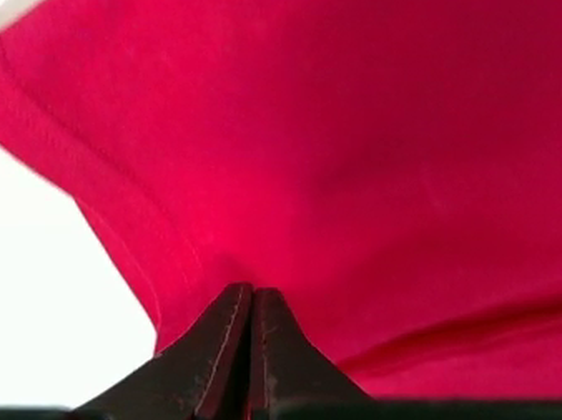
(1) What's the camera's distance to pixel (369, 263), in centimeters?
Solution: around 18.4 cm
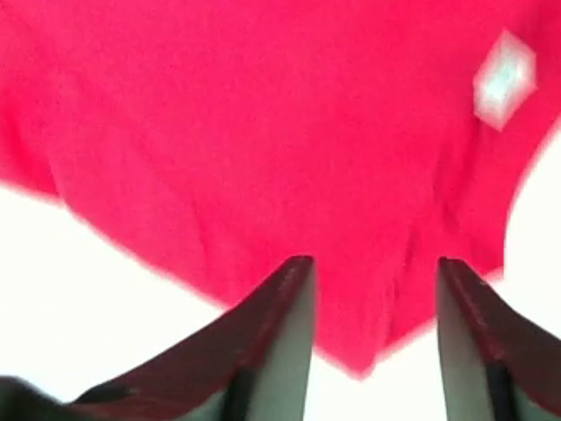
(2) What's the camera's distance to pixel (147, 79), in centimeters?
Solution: around 24.6 cm
